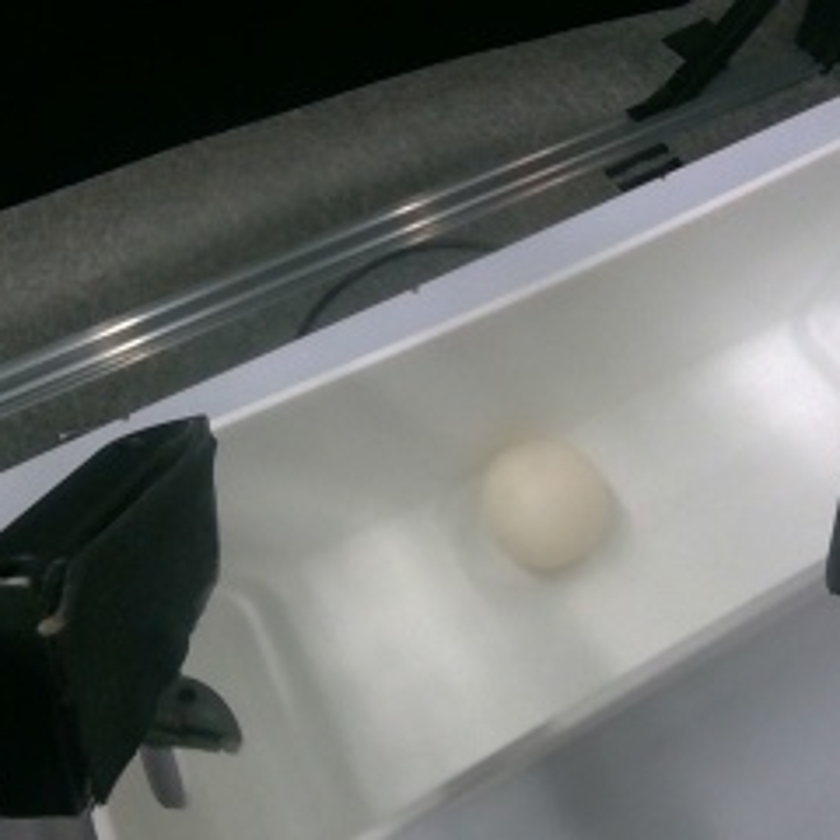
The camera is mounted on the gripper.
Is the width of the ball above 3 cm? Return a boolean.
true

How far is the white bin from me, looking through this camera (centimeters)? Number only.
26.6

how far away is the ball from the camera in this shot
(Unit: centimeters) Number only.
25.7

